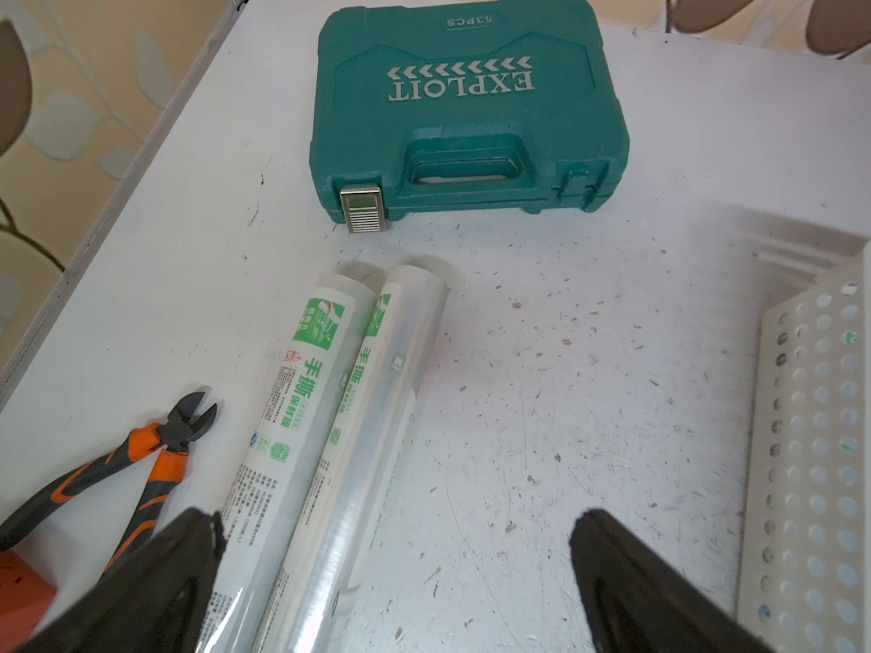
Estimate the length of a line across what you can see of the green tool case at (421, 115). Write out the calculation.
Actual size: about 23.8 cm
Opposite edges: (313, 123), (618, 101)
Size in the image = sqrt((618 - 313)^2 + (123 - 101)^2) = 306 px
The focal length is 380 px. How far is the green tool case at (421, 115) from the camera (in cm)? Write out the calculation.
Depth = focal length * actual size / size in the image = 380 * 23.8 / 306 = 29.6 cm
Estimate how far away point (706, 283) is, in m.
0.297
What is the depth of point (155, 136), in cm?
43.9
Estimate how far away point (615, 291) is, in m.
0.299
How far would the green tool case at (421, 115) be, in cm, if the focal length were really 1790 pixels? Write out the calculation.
Depth = focal length * actual size / size in the image = 1790 * 23.8 / 306 = 139.2 cm
